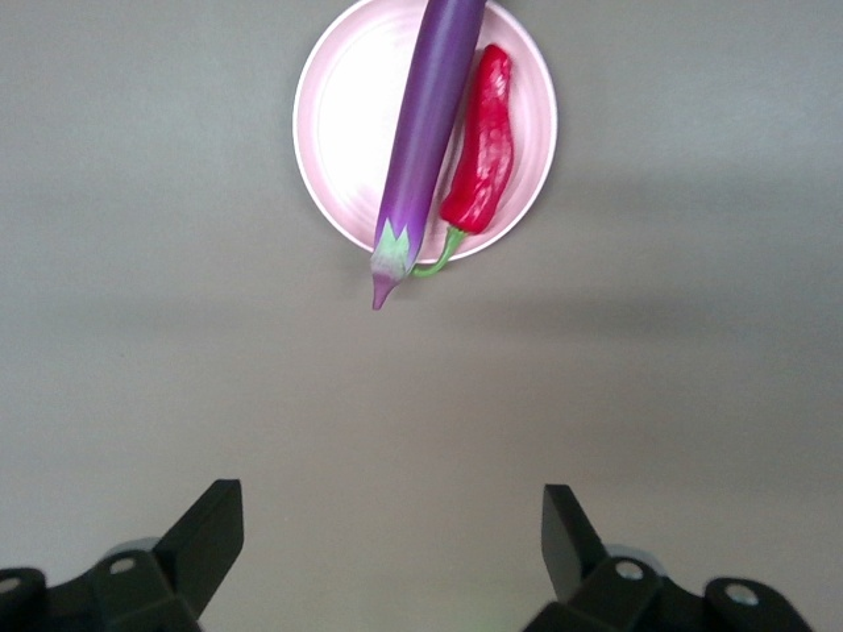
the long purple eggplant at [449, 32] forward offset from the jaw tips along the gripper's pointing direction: 18.9 cm
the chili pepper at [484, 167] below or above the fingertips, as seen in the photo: above
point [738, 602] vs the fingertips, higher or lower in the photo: lower
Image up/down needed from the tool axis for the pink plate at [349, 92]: up
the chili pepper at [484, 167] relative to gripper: right by 5.2 cm, then up by 15.5 cm, then forward by 22.0 cm
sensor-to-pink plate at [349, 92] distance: 39.3 cm
